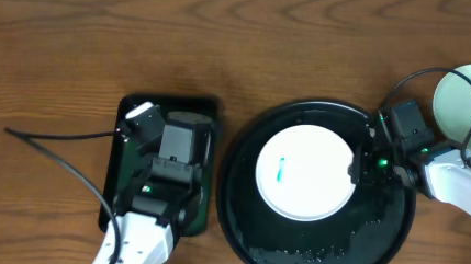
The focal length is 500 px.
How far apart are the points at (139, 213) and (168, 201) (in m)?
0.03
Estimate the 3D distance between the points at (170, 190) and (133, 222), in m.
0.06
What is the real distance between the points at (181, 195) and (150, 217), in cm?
4.4
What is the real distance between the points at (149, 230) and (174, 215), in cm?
3.3
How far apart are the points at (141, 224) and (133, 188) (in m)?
0.05
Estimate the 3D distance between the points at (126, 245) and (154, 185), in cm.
8.6
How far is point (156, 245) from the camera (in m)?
0.53
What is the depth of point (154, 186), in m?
0.58
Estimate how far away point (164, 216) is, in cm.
54.8
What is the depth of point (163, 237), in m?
0.54
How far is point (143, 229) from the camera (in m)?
0.53
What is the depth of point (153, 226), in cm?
53.8
